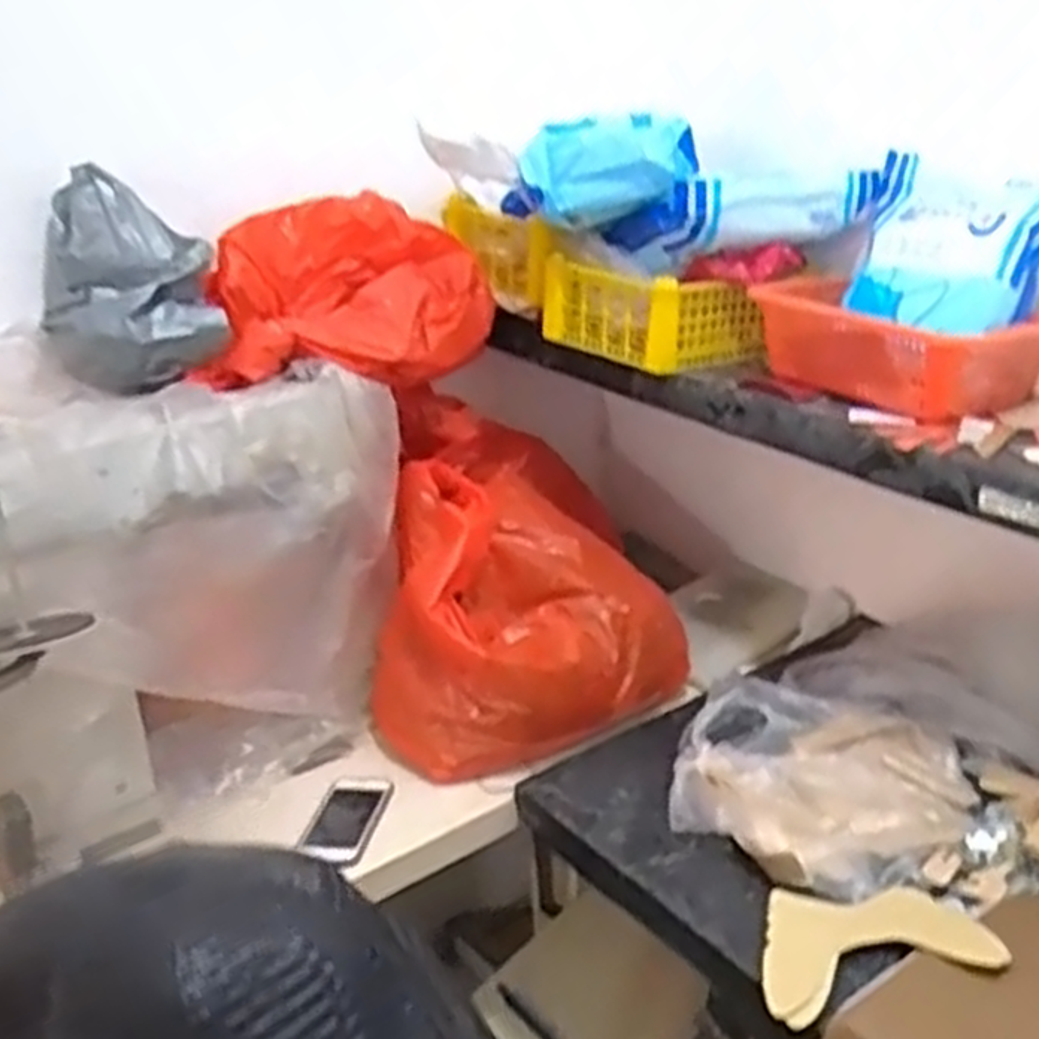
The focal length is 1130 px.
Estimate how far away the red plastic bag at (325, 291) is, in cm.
132.9
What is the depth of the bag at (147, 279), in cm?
119.4
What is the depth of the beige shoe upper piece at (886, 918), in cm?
99.5
